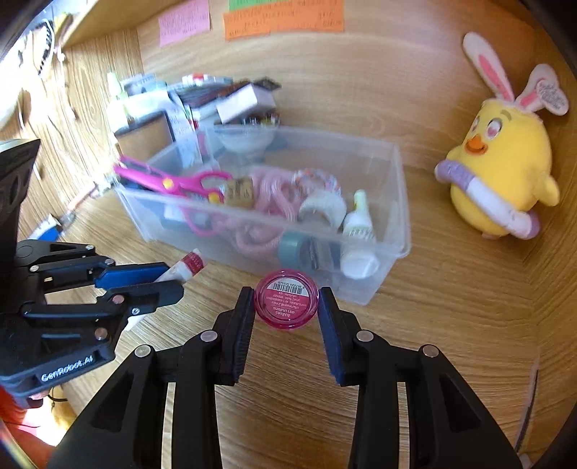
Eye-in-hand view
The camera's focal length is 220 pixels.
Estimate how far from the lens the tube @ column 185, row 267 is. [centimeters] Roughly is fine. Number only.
14
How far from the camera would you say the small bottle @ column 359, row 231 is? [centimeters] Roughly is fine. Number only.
17
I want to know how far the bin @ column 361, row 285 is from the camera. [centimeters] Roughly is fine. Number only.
15
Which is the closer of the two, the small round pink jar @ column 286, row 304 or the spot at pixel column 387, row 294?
small round pink jar @ column 286, row 304
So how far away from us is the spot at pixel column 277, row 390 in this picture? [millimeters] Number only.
127
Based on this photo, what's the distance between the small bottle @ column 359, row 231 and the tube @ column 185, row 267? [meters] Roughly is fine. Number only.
0.13
